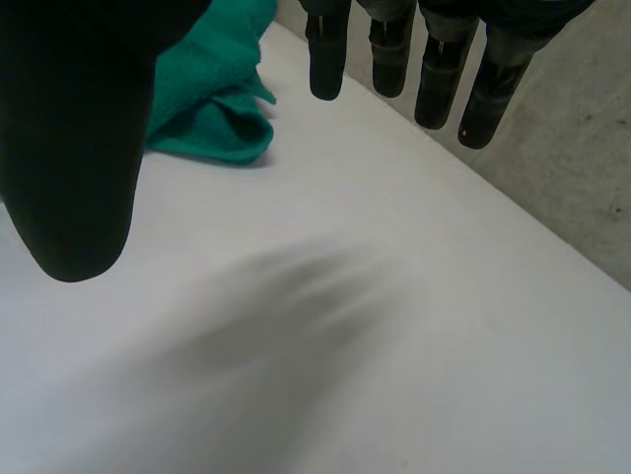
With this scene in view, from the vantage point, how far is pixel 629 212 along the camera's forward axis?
0.532 meters

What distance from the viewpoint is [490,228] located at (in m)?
0.489

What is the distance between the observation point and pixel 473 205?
0.528 meters

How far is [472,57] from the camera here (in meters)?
0.624

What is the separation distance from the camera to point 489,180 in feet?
2.119

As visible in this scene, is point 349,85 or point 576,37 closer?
point 576,37

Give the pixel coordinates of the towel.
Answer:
(211, 94)

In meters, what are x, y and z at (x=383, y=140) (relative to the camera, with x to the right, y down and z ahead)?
(0.104, -0.137, 0.571)

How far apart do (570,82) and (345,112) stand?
1.055 feet

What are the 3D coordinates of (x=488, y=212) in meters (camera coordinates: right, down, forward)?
(0.243, -0.029, 0.533)

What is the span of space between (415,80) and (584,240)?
0.380 m

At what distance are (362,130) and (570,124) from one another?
0.986 feet

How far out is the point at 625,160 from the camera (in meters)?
0.524

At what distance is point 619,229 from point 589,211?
44mm

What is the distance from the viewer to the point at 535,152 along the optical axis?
593 mm

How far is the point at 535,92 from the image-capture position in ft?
1.895

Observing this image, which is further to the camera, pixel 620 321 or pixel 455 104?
pixel 455 104
